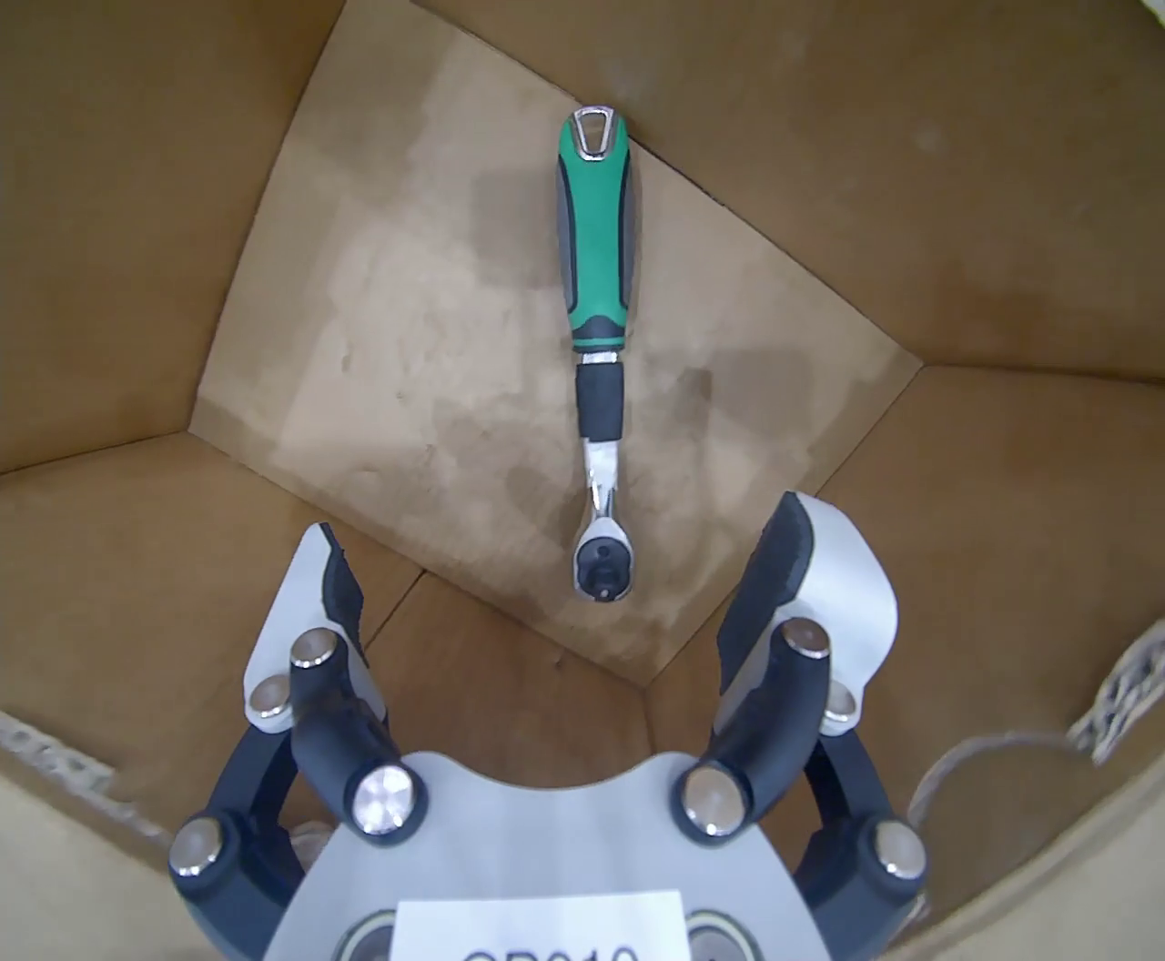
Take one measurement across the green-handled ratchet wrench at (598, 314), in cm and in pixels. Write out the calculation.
True span ≈ 20.2 cm
Edge pixels: (592, 107), (607, 600)
Span in the image = √((607 - 592)² + (600 - 107)²) = 493 px
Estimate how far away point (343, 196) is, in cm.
18.2
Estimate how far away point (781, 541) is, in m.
0.09
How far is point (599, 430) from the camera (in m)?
0.19
